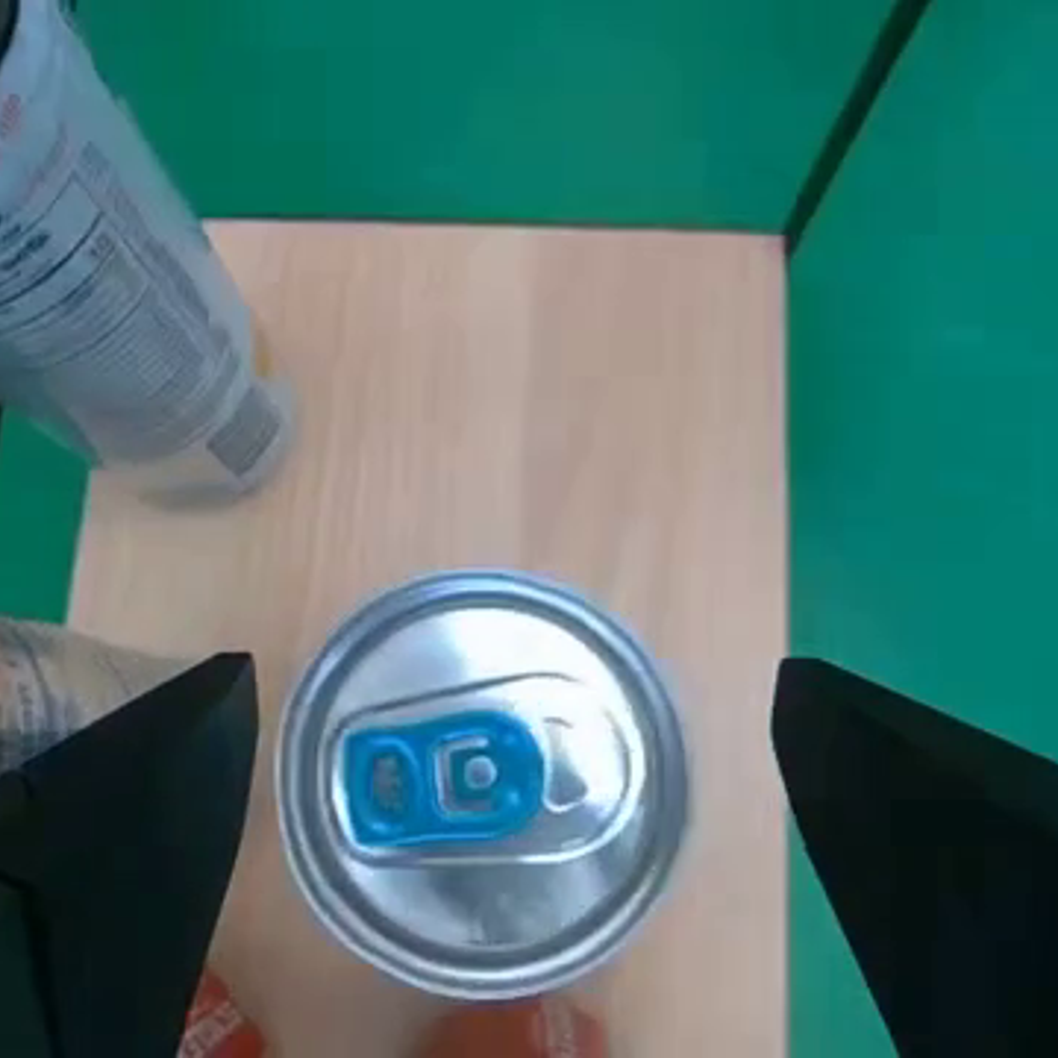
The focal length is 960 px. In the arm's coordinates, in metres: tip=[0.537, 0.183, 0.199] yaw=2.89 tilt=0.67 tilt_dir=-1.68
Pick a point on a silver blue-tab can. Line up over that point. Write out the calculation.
Silver blue-tab can: at (480, 780)
Going straight down, the gripper lands at: (519, 707)
Gap right in the picture ≈ -0.005 m
Gap up in the picture ≈ -0.009 m
Picture right, in the arm's axes = (cos(yaw), sin(yaw)) = (cos(2.89), sin(2.89)) = (-0.969, 0.249)
Picture up, in the arm's axes = (-sin(yaw), cos(yaw)) = (-0.249, -0.969)
Move = gap right × picture right + gap up × picture up = -0.005 × (-0.969, 0.249) + (-0.009) × (-0.249, -0.969) = (0.007, 0.007) m
Goal = tip + move = (0.537, 0.183) + (0.007, 0.007) = (0.544, 0.190) m
Distance to move = √(0.007² + 0.007²) = 0.010 m
Lined up before moving (within 0.02 m)? 0.010 < 0.02, so yes
